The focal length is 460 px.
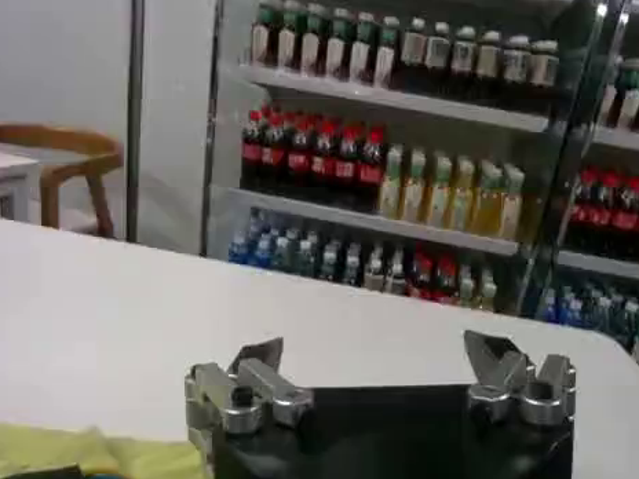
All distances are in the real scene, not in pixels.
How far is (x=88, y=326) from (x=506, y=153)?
146.1cm

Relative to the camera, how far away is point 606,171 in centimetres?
134.1

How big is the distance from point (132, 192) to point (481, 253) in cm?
152.5

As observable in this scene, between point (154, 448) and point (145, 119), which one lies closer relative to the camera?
point (154, 448)

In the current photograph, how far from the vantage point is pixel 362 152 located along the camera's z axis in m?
1.341

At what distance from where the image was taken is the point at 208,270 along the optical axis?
2.112 ft

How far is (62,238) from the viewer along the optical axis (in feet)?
2.237

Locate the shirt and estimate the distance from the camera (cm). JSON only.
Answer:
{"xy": [3, 456], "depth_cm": 31.3}

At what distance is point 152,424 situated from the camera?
1.154 feet

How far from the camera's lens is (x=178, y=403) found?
1.238 ft

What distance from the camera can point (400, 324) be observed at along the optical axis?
1.823ft

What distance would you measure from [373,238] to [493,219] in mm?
437

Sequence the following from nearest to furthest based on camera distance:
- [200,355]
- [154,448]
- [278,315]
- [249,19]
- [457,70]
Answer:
[154,448] → [200,355] → [278,315] → [457,70] → [249,19]

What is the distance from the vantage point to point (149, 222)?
2171 millimetres

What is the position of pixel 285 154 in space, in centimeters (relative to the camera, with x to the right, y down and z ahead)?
(-9.7, -25.1, 138.2)

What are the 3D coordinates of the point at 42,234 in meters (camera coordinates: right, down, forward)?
(-0.393, -0.006, 0.688)

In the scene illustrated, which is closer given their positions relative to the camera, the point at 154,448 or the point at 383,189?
the point at 154,448

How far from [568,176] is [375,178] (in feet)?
1.720
